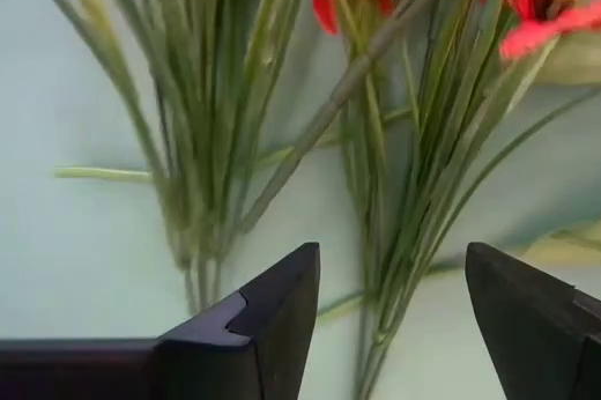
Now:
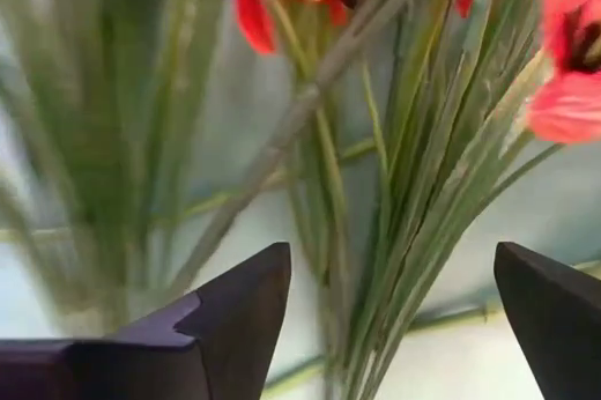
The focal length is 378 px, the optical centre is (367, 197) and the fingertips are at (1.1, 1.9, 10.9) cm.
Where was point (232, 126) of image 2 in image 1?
[299, 93]
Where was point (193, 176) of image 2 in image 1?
[265, 133]
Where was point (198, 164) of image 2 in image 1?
[270, 123]
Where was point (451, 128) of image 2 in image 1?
[470, 96]
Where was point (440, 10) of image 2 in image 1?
[465, 0]
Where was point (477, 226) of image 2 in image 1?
[493, 180]
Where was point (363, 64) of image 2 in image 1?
[403, 40]
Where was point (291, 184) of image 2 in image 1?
[343, 140]
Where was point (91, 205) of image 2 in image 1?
[195, 145]
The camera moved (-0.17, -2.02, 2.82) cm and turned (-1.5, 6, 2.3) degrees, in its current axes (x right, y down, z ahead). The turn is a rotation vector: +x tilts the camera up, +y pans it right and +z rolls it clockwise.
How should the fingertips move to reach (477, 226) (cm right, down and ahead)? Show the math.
Match in image 1: (493, 180)
Lens distortion: small
Without the rotation = (493, 180) rotated by (1.5, -6, -2.3) degrees = (450, 167)
Parallax in y = 167 - 226 = -59 px
Pixels from centre = 167 - 197 = -30 px
Depth = (focal length * move down - pixels from centre * move ahead) / parallax = (378 * (-2.02) - (-30) * 2.82) / (-59) = (-763.56 - (-84.6)) / (-59) = -678.96 / (-59) = 11.5 cm
Right of the camera = (x - centre x) * depth / focal length = (477 - 367) * 11.5 / 378 = 3.3 cm
Down from the camera = (y - centre y) * depth / focal length = (226 - 197) * 11.5 / 378 = 0.9 cm
Offset = (right, down, depth) - fingertips = (3.3, 0.9, 11.5) - (1.1, 1.9, 10.9) = (2.2, -1.0, 0.6) cm
If I closed now, would that point be between the fingertips? maybe
